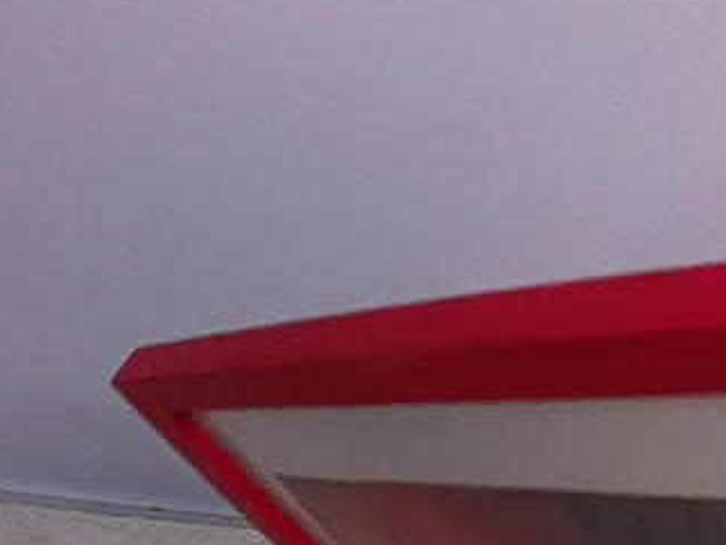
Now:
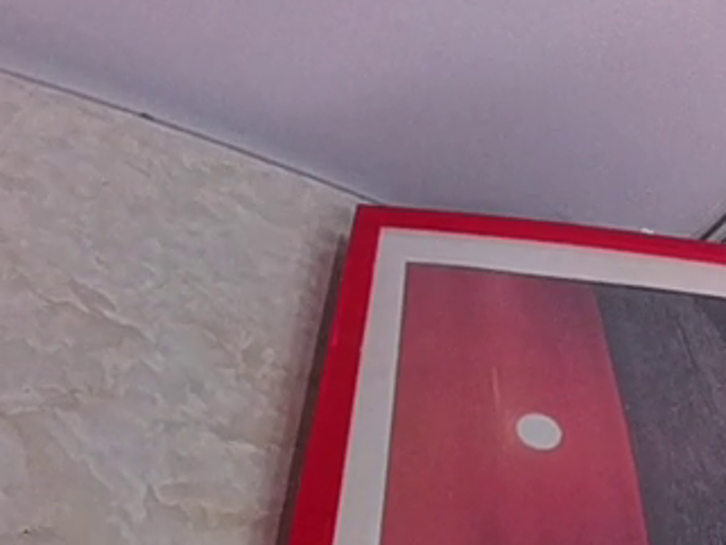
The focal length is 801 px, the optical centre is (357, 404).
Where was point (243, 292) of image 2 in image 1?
out of view
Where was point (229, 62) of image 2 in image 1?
hidden
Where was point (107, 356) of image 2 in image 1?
out of view
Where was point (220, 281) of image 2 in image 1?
out of view
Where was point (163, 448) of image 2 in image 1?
out of view
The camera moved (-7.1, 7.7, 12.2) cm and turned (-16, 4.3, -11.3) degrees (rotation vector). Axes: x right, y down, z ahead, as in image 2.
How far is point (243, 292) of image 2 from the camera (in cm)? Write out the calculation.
In image 1: out of view, so can't triangulate
Depth: about 47.9 cm
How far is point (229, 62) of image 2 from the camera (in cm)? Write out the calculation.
In image 1: hidden, so can't triangulate
Depth: about 55.6 cm
